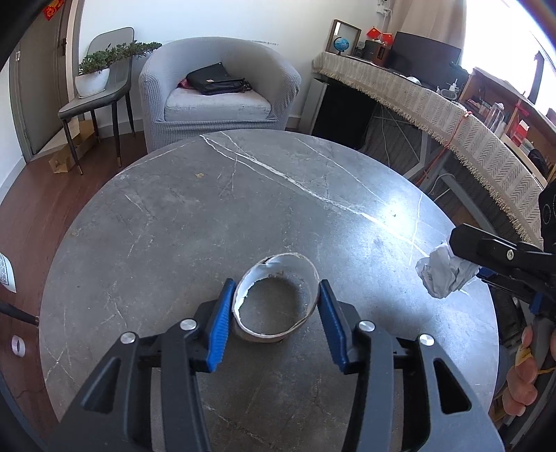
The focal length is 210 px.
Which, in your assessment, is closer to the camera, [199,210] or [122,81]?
[199,210]

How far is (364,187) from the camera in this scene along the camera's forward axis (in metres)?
0.24

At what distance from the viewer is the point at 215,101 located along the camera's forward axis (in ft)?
2.55

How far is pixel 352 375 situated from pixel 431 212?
256 mm

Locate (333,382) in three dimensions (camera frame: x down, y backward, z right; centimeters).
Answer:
(9.1, -10.1, 3.4)

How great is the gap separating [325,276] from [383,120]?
5.215 ft

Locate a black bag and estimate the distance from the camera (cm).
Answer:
[217,80], 85.2 cm

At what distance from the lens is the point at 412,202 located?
25.3 centimetres

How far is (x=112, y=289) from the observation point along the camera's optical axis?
10.7 cm

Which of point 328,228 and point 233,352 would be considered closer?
point 233,352

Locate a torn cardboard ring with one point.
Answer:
(278, 303)

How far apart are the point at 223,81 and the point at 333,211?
3.368 feet

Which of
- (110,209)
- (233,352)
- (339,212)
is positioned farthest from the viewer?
(339,212)

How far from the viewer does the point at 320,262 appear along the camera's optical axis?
0.16m

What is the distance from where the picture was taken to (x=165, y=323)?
10.5 centimetres

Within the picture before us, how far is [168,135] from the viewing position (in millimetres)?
780

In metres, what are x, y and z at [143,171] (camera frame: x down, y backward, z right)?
(-0.060, -0.183, -0.137)

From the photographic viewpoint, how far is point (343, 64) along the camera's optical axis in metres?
0.97

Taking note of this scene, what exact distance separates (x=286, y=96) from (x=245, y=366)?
3.207 feet
